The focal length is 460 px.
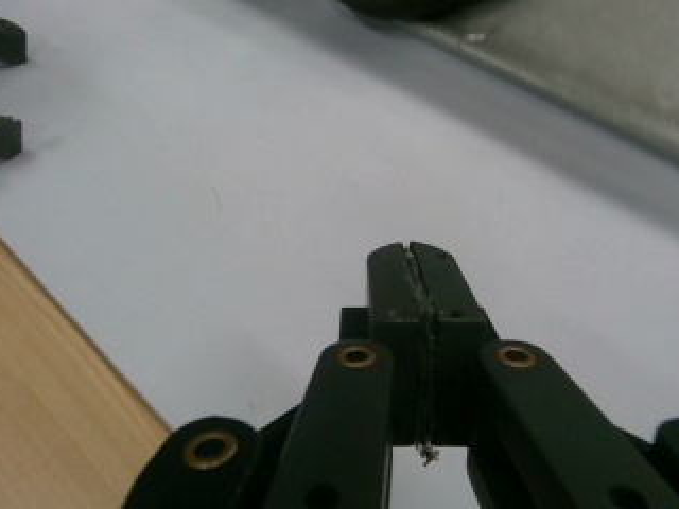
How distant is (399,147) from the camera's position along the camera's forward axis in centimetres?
24.1

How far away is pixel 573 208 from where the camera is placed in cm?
21.4

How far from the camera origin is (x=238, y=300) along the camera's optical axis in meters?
0.207

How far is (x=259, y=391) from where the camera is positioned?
0.186m

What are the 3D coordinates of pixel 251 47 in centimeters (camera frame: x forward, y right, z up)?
(29.1, -5.5, 13.0)

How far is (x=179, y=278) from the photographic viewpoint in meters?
0.215

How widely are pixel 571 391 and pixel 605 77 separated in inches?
9.91

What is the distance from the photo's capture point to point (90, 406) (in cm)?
20.3

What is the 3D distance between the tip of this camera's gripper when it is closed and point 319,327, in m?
0.092

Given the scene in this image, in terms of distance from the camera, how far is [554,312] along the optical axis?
190 mm

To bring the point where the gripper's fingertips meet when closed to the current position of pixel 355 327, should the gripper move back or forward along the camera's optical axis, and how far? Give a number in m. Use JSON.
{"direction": "back", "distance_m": 0.020}

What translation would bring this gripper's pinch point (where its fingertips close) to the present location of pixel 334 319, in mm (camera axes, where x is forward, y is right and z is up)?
(86, -17, -21)

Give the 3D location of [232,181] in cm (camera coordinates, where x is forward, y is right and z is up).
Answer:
(24.0, -5.4, 3.8)

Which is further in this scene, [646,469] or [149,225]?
[149,225]

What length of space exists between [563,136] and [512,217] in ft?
0.199

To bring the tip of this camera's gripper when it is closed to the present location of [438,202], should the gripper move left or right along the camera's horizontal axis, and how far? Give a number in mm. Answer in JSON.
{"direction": "right", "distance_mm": 33}

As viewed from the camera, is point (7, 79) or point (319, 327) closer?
point (319, 327)

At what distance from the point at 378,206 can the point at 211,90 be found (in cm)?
13.0

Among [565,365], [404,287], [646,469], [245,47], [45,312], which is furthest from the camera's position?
[245,47]

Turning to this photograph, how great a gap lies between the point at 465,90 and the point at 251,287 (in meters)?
0.163

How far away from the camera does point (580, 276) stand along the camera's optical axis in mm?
197

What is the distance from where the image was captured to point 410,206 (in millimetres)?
223

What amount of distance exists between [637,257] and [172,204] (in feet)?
0.728

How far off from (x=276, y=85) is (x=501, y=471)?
25.1 centimetres

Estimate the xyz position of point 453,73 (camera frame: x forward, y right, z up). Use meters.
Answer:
(0.266, 0.067, 0.106)

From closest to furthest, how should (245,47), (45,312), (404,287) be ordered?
(404,287)
(45,312)
(245,47)

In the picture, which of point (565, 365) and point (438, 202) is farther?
point (438, 202)
